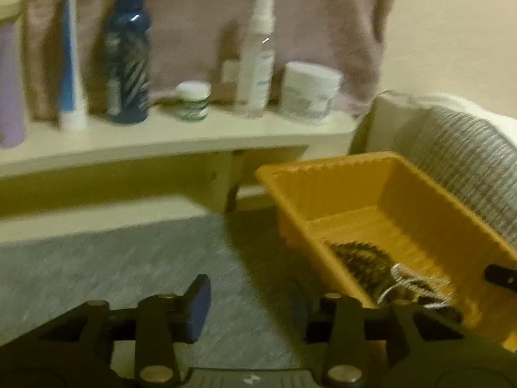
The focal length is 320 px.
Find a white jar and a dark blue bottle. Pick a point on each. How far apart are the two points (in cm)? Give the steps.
White jar: pixel (309, 91), depth ≈ 31.3 cm
Dark blue bottle: pixel (128, 48), depth ≈ 23.5 cm
Gap in the image plane ≈ 16.4 cm
Depth gap = 31.3 − 23.5 = 7.8 cm
Straight-line distance = √(gap in the image plane² + depth gap²) = √(16.4² + 7.8²) = 18.2 cm
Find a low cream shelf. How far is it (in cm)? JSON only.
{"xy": [156, 138], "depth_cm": 26.4}
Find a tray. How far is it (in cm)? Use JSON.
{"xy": [389, 198], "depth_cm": 37.7}
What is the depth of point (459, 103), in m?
0.412
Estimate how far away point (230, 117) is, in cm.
32.0
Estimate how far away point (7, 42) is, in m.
0.177
